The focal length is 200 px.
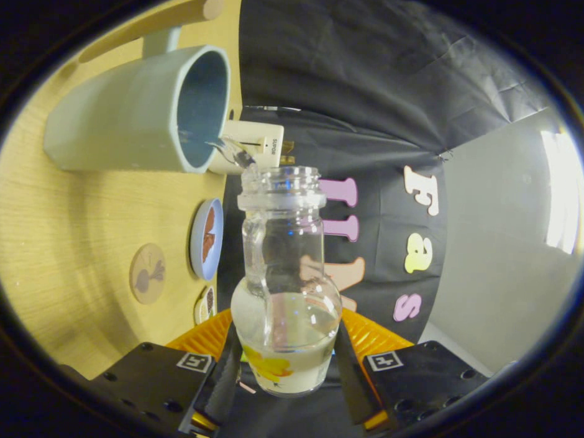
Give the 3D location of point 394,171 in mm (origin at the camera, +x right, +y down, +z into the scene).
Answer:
(604, -328, 1065)

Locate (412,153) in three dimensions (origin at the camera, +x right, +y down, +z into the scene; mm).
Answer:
(799, -512, 1124)

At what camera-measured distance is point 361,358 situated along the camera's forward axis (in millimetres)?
71

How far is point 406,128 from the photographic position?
3.117 ft

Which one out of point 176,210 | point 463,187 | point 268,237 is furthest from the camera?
point 463,187

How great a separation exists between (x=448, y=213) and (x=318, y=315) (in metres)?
1.578

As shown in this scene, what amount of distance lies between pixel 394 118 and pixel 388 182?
16.86 inches

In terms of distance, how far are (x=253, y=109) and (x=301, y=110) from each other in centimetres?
25.7

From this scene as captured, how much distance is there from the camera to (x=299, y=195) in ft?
0.286

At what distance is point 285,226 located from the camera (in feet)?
0.295

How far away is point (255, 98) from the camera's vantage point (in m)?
0.803

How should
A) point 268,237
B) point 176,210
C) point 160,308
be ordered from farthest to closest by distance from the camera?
point 176,210, point 160,308, point 268,237

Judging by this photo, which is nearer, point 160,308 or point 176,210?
point 160,308

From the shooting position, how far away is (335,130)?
1008 millimetres

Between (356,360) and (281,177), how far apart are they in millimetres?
104

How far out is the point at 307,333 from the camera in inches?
3.43

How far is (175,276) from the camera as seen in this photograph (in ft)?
0.967

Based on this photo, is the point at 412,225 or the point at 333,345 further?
the point at 412,225

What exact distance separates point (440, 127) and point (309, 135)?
80.8cm

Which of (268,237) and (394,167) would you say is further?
(394,167)

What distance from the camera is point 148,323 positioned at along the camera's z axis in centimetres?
18.6

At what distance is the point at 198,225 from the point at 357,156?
94.0cm

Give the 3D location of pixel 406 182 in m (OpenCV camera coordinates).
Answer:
(0.683, -0.258, 1.073)
